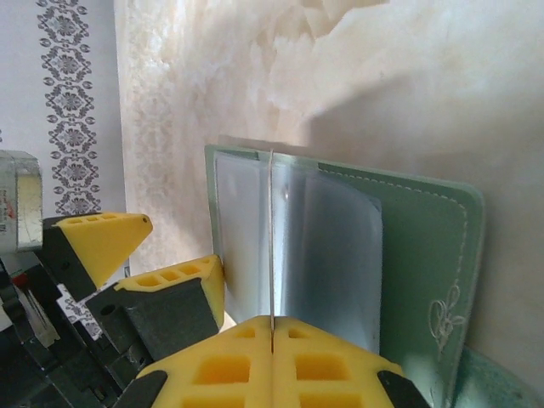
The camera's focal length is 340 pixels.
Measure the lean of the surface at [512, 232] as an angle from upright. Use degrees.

90

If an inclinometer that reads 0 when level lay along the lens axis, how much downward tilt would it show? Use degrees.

31

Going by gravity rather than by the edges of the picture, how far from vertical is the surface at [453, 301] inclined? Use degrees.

87

